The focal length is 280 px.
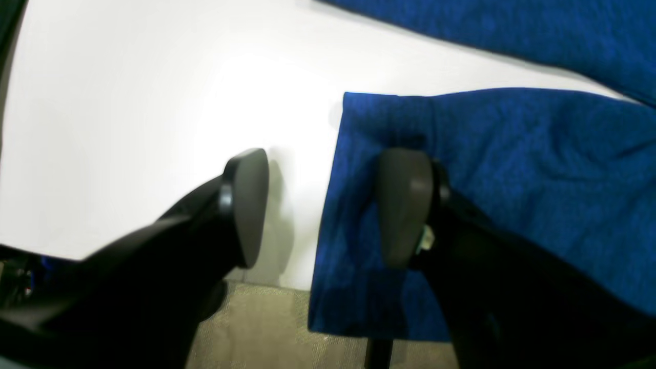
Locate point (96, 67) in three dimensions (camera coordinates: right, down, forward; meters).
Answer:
(-0.106, -0.054, 0.123)

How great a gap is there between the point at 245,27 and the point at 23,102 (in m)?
0.107

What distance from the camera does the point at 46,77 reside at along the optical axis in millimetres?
123

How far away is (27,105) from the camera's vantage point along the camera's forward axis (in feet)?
0.404

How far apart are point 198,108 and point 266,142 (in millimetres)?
34

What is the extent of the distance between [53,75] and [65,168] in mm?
42

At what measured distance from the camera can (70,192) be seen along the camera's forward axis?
12.5 centimetres

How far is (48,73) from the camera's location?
0.123 meters

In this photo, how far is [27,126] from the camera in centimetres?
12.4

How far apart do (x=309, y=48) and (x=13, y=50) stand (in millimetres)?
135

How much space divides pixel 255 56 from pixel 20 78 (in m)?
0.108

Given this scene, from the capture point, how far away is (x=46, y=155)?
0.124m

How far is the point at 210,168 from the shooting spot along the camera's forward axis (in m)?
0.124

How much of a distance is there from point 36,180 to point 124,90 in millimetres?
58

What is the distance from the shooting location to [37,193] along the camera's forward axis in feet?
0.409

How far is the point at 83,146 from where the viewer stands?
124mm

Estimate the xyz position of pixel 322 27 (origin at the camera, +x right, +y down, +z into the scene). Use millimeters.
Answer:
(-5, -71, 123)

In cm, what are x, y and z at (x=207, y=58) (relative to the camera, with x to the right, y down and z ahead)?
(-5.6, -5.7, 12.3)
